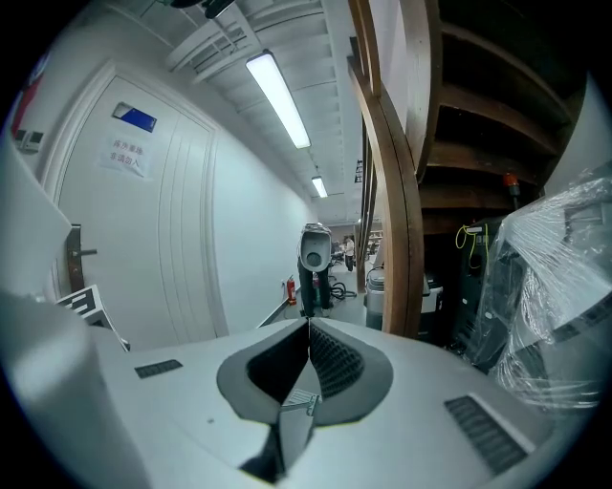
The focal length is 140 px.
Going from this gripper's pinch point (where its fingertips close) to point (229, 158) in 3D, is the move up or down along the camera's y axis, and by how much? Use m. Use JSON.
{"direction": "up", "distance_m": 1.076}

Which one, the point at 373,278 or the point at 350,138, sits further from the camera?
the point at 350,138

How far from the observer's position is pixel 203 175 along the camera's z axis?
3.455ft

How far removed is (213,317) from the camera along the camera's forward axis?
109.4 cm

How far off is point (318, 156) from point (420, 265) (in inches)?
117.49

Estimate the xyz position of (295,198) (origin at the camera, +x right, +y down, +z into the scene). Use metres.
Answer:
(-0.342, -1.220, 3.473)

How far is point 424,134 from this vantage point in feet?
1.490

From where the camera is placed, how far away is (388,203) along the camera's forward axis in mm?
665

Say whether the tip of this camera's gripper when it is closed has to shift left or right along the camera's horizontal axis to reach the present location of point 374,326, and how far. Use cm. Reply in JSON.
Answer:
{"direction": "right", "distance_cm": 57.9}

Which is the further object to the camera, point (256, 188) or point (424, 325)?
point (256, 188)

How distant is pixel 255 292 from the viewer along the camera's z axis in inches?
70.28

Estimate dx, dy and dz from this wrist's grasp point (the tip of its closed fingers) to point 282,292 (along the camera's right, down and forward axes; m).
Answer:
(-0.471, 0.783, 2.436)

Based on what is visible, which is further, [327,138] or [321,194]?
[321,194]

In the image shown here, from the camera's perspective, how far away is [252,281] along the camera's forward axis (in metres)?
1.754

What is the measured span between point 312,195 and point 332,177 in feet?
4.505

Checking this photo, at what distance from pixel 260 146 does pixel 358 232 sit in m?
2.434

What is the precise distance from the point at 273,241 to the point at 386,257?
191.1cm

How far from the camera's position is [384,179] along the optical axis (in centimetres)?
66.4

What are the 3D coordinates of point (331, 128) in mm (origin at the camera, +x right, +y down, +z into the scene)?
(374, -1969, 1977)

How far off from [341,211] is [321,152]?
325.3 centimetres

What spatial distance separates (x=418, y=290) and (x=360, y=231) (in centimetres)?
191.3

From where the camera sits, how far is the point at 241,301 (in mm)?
1499

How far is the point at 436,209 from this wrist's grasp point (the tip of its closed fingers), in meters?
1.198

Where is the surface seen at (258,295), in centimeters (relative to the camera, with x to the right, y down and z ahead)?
(-67.8, 65.9, 184.0)

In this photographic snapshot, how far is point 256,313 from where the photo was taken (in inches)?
68.93

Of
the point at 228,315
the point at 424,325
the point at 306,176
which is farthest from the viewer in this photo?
the point at 306,176

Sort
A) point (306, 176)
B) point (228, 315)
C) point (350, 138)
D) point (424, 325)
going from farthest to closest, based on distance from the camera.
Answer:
1. point (306, 176)
2. point (350, 138)
3. point (228, 315)
4. point (424, 325)
